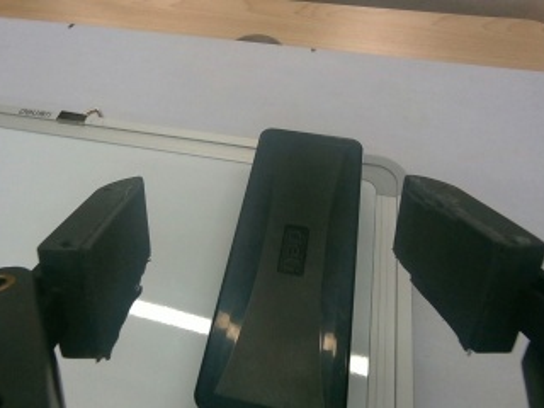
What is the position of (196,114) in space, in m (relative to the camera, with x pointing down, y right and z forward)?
(-0.059, -0.050, 0.242)

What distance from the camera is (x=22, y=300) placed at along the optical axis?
0.195 ft

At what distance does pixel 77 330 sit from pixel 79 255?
0.016 metres

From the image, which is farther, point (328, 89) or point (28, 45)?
point (28, 45)

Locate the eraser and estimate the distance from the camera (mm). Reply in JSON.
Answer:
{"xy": [294, 281], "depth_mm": 143}

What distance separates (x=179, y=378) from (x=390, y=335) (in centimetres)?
9.2

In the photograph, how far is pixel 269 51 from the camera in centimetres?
28.0

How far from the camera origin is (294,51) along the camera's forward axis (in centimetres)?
28.0

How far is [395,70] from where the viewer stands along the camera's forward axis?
10.66 inches

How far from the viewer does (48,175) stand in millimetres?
203

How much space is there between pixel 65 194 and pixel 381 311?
0.174 metres

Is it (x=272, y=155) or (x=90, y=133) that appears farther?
(x=90, y=133)

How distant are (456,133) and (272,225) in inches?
5.96

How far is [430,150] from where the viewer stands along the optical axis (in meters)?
0.231

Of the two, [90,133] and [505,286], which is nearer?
[505,286]

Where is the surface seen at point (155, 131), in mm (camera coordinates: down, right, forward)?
(-43, -70, 217)

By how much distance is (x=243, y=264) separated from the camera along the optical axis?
0.478 feet

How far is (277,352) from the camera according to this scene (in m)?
0.129
